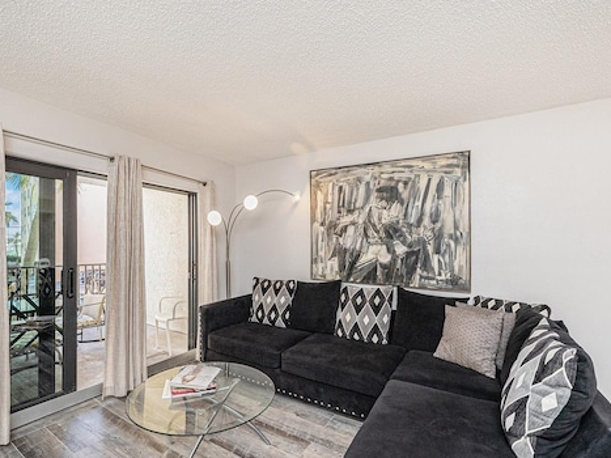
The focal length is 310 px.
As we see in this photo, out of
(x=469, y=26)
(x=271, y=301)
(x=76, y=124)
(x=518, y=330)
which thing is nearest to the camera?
(x=469, y=26)

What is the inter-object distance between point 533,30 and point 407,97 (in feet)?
2.66

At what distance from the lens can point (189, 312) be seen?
3754 millimetres

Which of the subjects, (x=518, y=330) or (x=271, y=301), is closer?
(x=518, y=330)

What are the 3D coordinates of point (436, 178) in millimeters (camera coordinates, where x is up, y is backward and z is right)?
(458, -3063, 1192)

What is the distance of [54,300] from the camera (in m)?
2.39

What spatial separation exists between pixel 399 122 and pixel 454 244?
3.98 ft

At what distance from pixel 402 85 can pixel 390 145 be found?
104cm

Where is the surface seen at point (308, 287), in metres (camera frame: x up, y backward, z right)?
(-0.63, -3.30, 0.00)

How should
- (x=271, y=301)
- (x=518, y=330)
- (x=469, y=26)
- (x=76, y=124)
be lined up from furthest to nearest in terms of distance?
(x=271, y=301) > (x=76, y=124) > (x=518, y=330) > (x=469, y=26)

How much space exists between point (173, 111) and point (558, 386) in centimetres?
293

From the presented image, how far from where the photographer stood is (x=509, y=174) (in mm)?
2842

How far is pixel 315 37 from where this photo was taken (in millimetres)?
1731

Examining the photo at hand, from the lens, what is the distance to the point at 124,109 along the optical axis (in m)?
2.48

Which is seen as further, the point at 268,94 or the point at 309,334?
the point at 309,334

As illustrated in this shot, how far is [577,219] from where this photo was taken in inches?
103

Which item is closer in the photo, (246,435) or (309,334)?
(246,435)

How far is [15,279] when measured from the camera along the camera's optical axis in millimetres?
2172

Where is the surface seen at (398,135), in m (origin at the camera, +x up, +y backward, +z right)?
(0.93, -3.28, 0.90)

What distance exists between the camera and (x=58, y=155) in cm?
238

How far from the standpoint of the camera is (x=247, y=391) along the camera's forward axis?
1975 millimetres

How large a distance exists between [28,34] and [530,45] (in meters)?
2.74

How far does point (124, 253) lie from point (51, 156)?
3.16 ft
